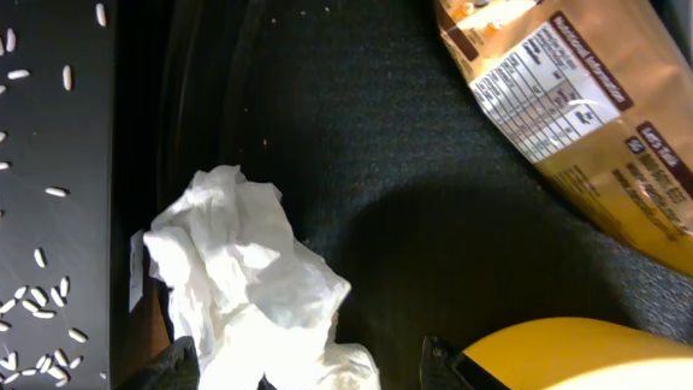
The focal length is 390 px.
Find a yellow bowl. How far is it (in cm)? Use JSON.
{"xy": [563, 373], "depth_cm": 9.0}
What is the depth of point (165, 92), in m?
0.105
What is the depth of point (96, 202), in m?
0.132
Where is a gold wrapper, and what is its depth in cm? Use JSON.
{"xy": [563, 108], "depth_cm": 10.0}
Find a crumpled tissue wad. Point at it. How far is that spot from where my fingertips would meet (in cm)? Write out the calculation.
Where the fingertips would meet: at (308, 356), depth ≈ 9.5 cm
Crumpled tissue wad: at (252, 283), depth ≈ 9.8 cm
Forward = object depth − fingertip depth = 9.8 − 9.5 = 0.3 cm
Right of the fingertips ≈ -1.4 cm
Down from the fingertips ≈ -1.7 cm
Straight-line distance = √(forward² + right² + down²) = √(0.3² + (-1.4)² + (-1.7)²) = 2.2 cm
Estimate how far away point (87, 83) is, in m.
0.124
